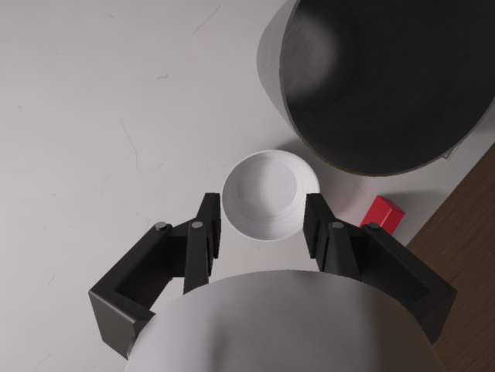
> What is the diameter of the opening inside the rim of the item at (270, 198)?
3.2 inches
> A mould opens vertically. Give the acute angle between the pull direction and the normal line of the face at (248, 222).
54 deg
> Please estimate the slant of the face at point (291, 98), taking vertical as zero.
90 deg
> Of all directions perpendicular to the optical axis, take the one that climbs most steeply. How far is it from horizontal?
22 deg
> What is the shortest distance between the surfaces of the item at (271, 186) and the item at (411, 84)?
1.1 inches
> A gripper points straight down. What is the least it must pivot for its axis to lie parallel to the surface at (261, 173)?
90 deg
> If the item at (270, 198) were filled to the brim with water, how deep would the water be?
0.9 inches
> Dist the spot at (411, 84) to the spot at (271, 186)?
5.6 inches
